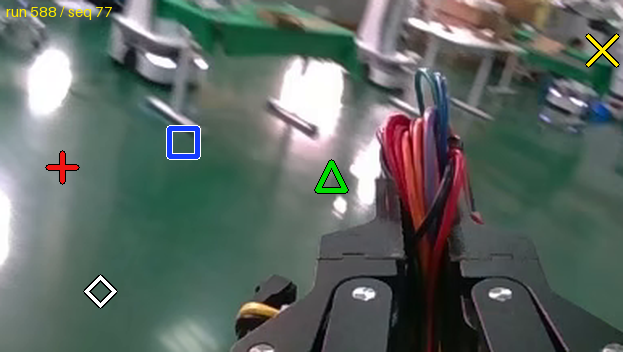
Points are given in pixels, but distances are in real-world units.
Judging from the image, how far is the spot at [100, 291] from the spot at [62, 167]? 93cm.
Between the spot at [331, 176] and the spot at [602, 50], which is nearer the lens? The spot at [331, 176].
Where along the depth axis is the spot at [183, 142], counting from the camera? 359cm.
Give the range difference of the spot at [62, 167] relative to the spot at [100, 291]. 75cm.
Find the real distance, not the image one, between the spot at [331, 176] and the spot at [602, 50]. 381cm.
